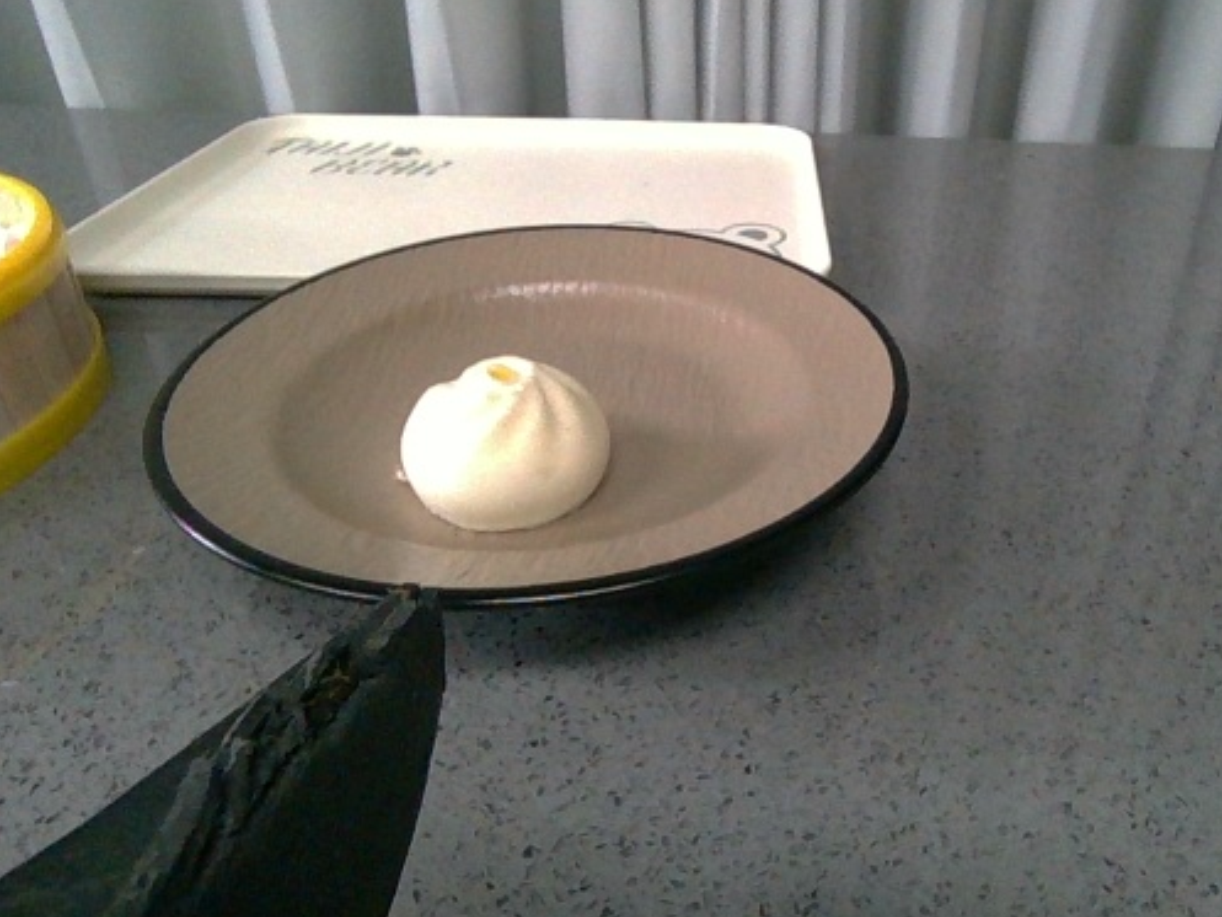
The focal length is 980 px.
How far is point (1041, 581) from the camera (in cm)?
29.6
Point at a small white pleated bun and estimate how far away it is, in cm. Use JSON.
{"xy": [507, 448], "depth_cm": 26.0}
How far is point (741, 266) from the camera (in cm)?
37.6
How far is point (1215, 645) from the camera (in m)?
0.274
